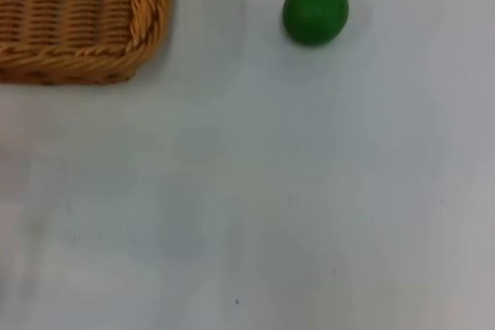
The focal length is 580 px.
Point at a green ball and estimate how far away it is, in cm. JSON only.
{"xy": [316, 10], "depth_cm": 38.2}
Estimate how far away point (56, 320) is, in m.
0.363
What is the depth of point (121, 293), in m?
0.367
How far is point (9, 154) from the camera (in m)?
0.398
